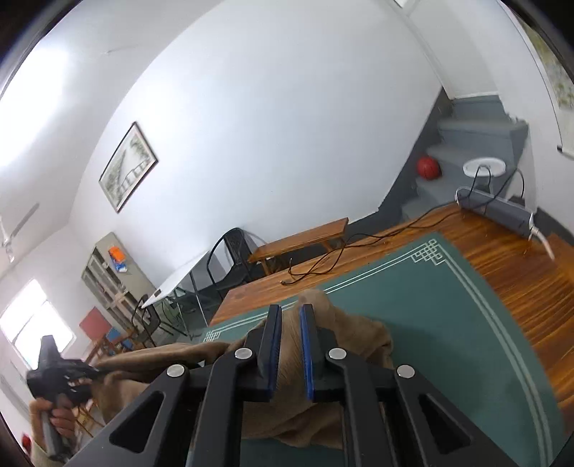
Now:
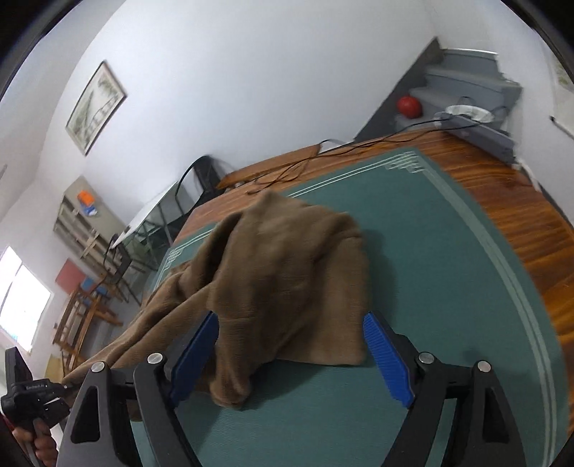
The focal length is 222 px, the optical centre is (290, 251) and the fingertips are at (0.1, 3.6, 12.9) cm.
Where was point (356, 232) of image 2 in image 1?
[385, 339]
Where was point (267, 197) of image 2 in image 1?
[307, 300]
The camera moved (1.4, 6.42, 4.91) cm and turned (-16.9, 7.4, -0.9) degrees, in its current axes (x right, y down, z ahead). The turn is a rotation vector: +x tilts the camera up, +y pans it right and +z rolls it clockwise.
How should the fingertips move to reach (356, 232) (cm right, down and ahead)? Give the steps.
Match in image 1: (385, 339)
Lens distortion: too large to triangulate
Depth ~ 27.2 cm
Right of the camera ~ 8.4 cm
Down from the camera ~ -2.4 cm
From the fingertips = (right, down, depth) - fingertips = (8.4, -2.4, 27.2) - (0.1, 3.6, 12.9) = (8.3, -6.0, 14.3) cm
Would closing now pinch that exact spot? no
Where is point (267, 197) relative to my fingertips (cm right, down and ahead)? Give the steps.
Match in image 1: (307, 300)
Lens distortion: too large to triangulate
Depth ~ 32.7 cm
Right of the camera ~ -3.4 cm
Down from the camera ~ -8.2 cm
From the fingertips = (right, down, depth) - fingertips = (-3.4, -8.2, 32.7) - (0.1, 3.6, 12.9) = (-3.5, -11.8, 19.8) cm
Would closing now pinch that exact spot? no
